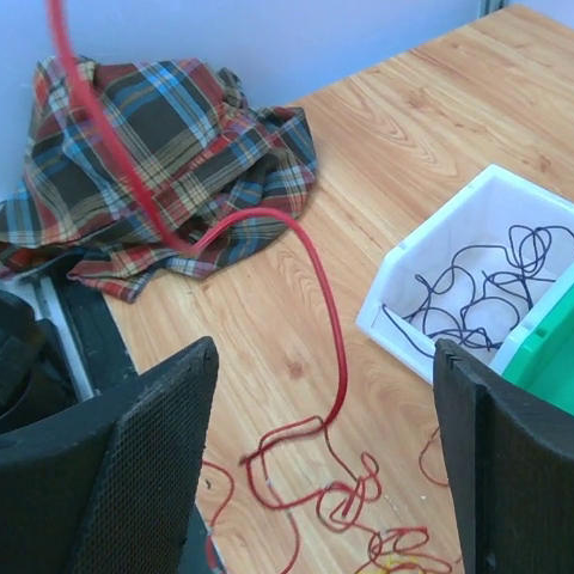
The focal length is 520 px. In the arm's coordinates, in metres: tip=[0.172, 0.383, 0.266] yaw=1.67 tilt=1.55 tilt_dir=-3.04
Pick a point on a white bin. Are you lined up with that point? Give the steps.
White bin: at (501, 202)
Where the gripper would land if it went straight down: (367, 548)
Error right in the picture: about 0.125 m
Error up in the picture: about 0.255 m
Picture right, in the arm's axes = (cos(yaw), sin(yaw)) = (cos(1.67), sin(1.67)) = (-0.099, 0.995)
Picture up, in the arm's axes = (-sin(yaw), cos(yaw)) = (-0.995, -0.099)
Move = error right * picture right + error up * picture up = 0.125 * (-0.099, 0.995) + 0.255 * (-0.995, -0.099) = (-0.266, 0.099) m
Target = tip + move = (0.172, 0.383) + (-0.266, 0.099) = (-0.094, 0.482) m
Distance to move = sqrt((-0.266)^2 + 0.099^2) = 0.284 m
Lined up (within 0.02 m)? 0.284 >= 0.02, so no
